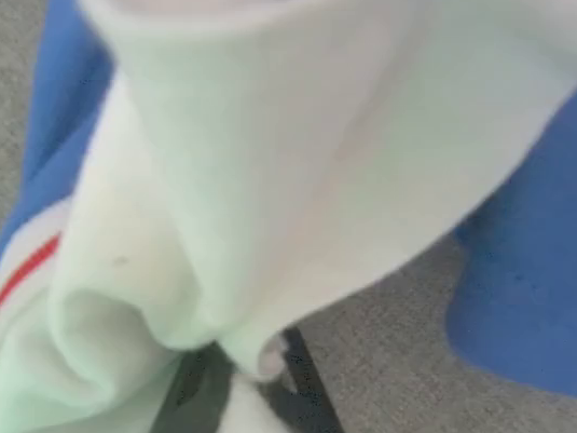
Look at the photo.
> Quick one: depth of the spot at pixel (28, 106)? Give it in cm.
Close to 9.9 centimeters.
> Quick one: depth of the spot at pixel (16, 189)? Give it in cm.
About 9.7 centimeters from the camera.
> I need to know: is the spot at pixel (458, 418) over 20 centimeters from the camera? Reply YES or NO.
NO
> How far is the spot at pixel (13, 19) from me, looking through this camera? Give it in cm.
Around 10.1 centimeters.
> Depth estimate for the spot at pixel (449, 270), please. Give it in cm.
Around 10.9 centimeters.
